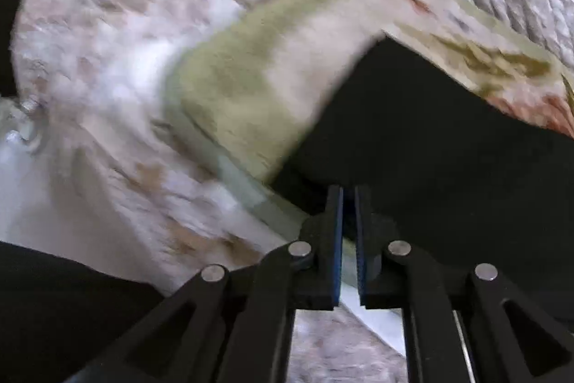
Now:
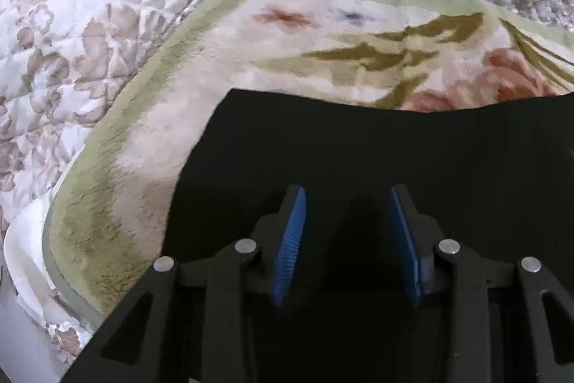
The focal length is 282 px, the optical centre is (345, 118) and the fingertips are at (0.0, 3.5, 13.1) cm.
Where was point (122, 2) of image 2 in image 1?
out of view
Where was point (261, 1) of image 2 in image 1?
out of view
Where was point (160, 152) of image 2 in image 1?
[323, 50]
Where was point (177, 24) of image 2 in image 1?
out of view
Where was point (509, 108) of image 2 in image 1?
[553, 135]
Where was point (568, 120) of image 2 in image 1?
out of view
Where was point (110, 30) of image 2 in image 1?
out of view
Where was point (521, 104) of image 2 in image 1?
[561, 136]
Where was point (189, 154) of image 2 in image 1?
[350, 62]
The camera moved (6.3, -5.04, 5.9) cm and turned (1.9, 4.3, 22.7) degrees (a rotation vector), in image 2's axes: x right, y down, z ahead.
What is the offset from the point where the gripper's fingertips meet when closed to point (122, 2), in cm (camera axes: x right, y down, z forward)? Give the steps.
Match in image 1: out of view, so can't triangulate
Estimated depth: about 16.3 cm
Right of the camera: about -18.3 cm
Down from the camera: about -9.5 cm
Offset = (right, down, depth) - fingertips = (-18.3, -9.5, 16.3) - (0.0, 3.5, 13.1) = (-18.3, -13.0, 3.2) cm
Between the fingers? no
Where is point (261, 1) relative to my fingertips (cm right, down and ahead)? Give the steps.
Match in image 1: out of view, so can't triangulate
Estimated depth: about 28.8 cm
Right of the camera: about -9.4 cm
Down from the camera: about -13.1 cm
Offset = (right, down, depth) - fingertips = (-9.4, -13.1, 28.8) - (0.0, 3.5, 13.1) = (-9.4, -16.6, 15.7) cm
Between the fingers? no
